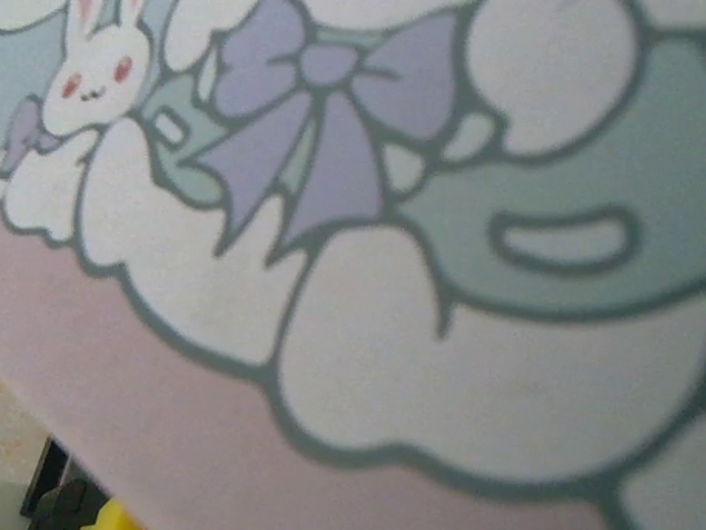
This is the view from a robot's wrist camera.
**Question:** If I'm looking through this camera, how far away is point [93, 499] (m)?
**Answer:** 0.147 meters

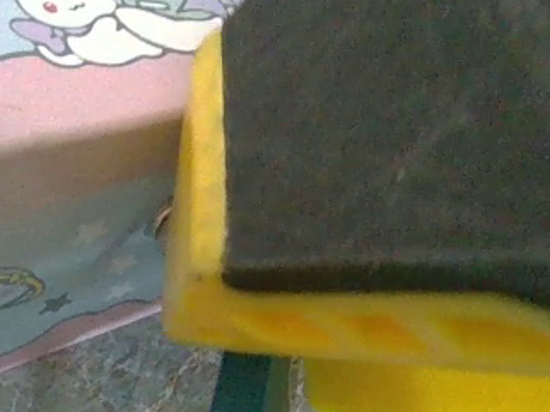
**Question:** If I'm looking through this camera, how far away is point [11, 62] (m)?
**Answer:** 0.077 meters

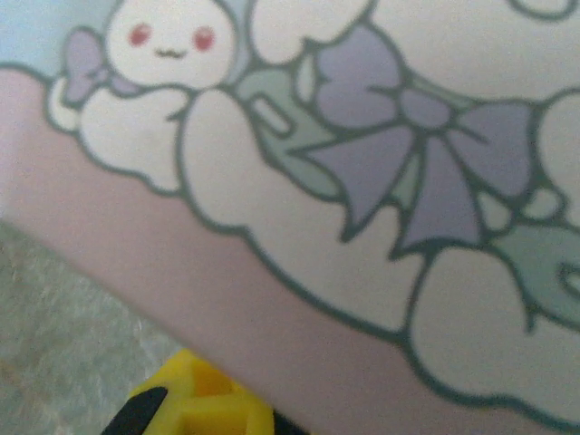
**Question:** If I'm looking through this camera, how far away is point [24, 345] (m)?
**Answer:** 0.116 meters

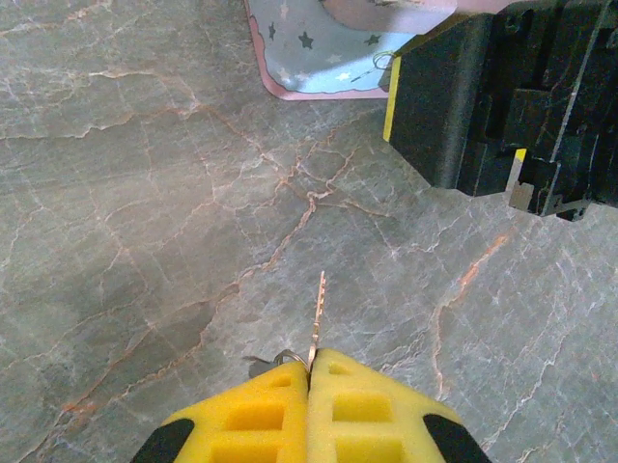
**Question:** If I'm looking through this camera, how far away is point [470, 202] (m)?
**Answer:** 0.227 meters

